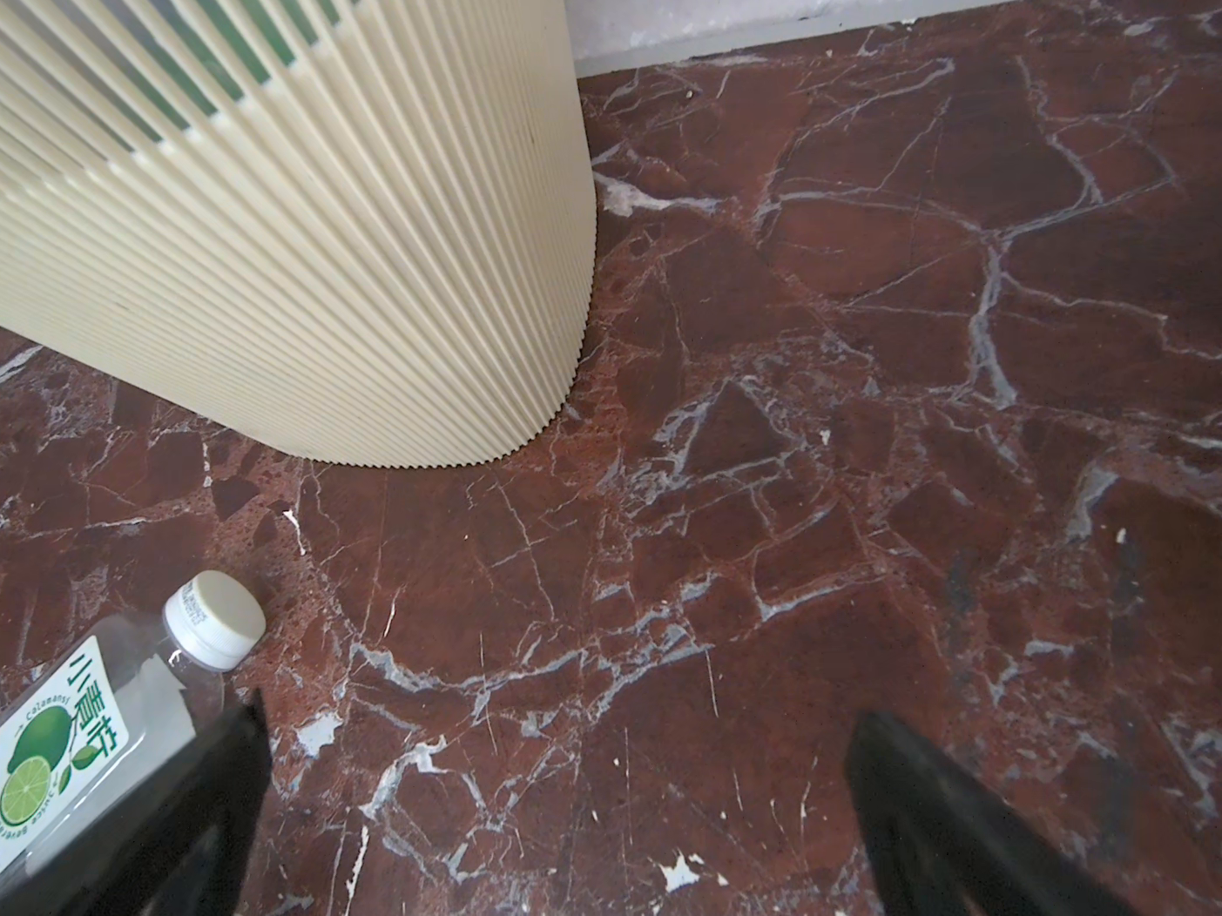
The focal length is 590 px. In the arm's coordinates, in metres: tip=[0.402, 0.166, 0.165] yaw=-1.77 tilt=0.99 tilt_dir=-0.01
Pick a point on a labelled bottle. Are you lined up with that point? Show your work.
Labelled bottle: pixel (93, 729)
Where the gripper would land if lowered straight down: (657, 734)
Error right in the image ≈ -0.222 m
Error up in the image ≈ 0.003 m
Image right, in the arm's axes = (cos(yaw), sin(yaw)) = (cos(-1.77), sin(-1.77)) = (-0.198, -0.980)
Image up, in the arm's axes = (-sin(yaw), cos(yaw)) = (0.980, -0.198)
Move = error right · image right + error up · image up = -0.222 · (-0.198, -0.980) + 0.003 · (0.980, -0.198) = (0.047, 0.217) m
Goal = tip + move = (0.402, 0.166) + (0.047, 0.217) = (0.449, 0.383) m
Length of the move = √(0.047² + 0.217²) = 0.222 m
Lined up (within 0.02 m)? 0.222 ≥ 0.02, so no
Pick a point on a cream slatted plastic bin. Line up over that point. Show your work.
Cream slatted plastic bin: pixel (185, 116)
Where the gripper would land if lowered straight down: (657, 734)
Error right in the image ≈ -0.051 m
Error up in the image ≈ 0.093 m
Image right, in the arm's axes = (cos(yaw), sin(yaw)) = (cos(-1.77), sin(-1.77)) = (-0.198, -0.980)
Image up, in the arm's axes = (-sin(yaw), cos(yaw)) = (0.980, -0.198)
Move = error right · image right + error up · image up = -0.051 · (-0.198, -0.980) + 0.093 · (0.980, -0.198) = (0.101, 0.032) m
Goal = tip + move = (0.402, 0.166) + (0.101, 0.032) = (0.503, 0.198) m
Length of the move = √(0.101² + 0.032²) = 0.106 m
Lined up before moving (within 0.02 m)? 0.106 ≥ 0.02, so no
